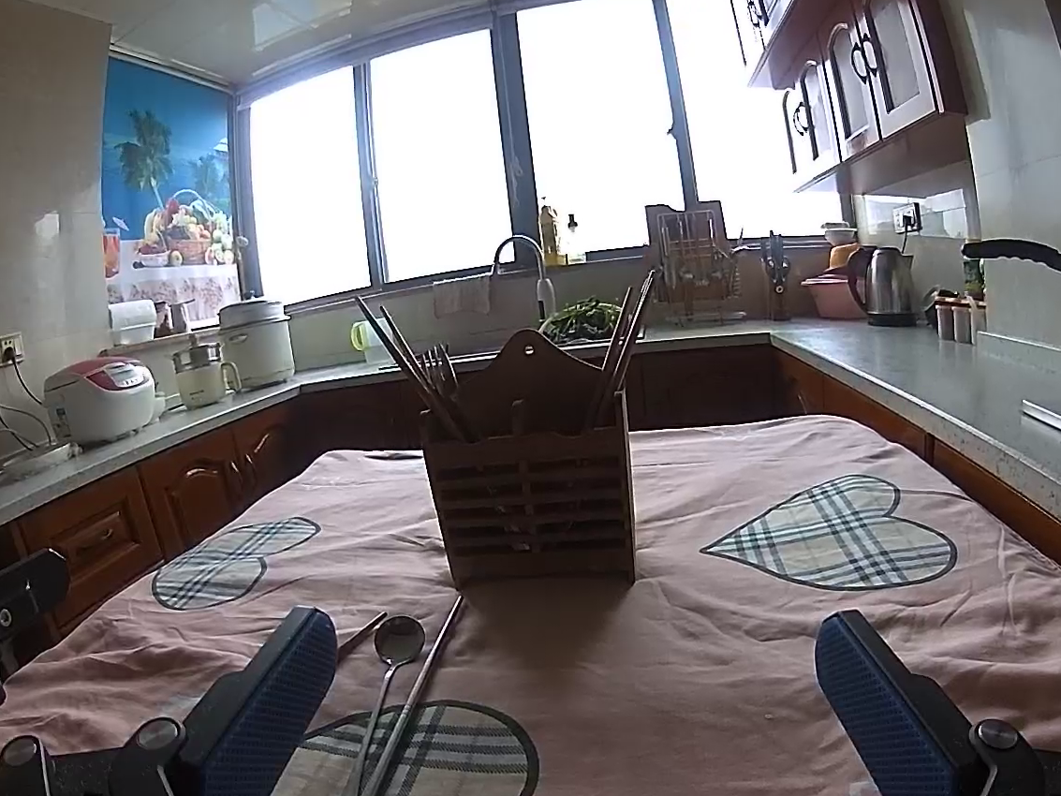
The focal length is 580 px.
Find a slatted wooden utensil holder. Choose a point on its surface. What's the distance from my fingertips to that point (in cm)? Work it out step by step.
Where the fingertips would meet: at (577, 603), depth: about 12.9 cm
Slatted wooden utensil holder: at (541, 502), depth: about 40.6 cm
Forward = object depth - fingertip depth = 40.6 - 12.9 = 27.7 cm
Right of the fingertips: about -2.3 cm
Down from the fingertips: about 0.4 cm
Total distance = sqrt(forward^2 + right^2 + down^2) = sqrt(27.7^2 + (-2.3)^2 + 0.4^2) = 27.8 cm
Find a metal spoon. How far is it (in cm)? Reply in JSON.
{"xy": [401, 637], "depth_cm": 35.3}
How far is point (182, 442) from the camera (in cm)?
116.0
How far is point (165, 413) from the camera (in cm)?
144.8
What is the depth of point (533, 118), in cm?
208.1
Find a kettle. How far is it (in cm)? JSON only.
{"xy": [890, 302], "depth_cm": 138.8}
